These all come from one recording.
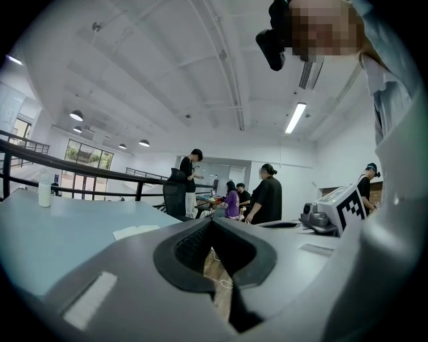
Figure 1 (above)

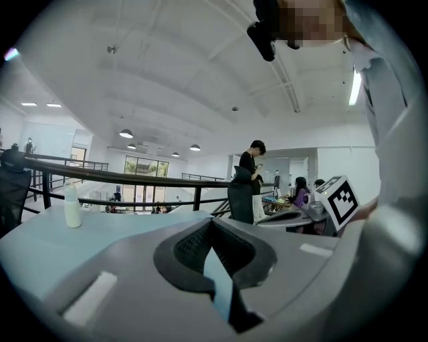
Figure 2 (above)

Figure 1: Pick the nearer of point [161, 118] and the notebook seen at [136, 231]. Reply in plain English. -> The notebook seen at [136, 231] is in front.
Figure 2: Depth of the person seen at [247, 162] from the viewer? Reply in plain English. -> 138 cm from the camera.
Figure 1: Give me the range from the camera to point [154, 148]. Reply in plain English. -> Point [154, 148] sits about 549 cm away.
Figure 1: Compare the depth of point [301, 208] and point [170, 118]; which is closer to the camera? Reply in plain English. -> The closer one is point [301, 208].
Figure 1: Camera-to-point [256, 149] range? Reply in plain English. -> Looks like 371 cm.
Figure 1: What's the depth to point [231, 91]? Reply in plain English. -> The depth is 223 cm.
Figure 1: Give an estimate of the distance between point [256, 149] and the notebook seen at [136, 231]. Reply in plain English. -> ~407 cm
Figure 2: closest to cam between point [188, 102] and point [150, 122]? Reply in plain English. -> Point [188, 102] is closer.
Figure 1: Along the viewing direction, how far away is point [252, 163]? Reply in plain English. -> 370 cm from the camera.
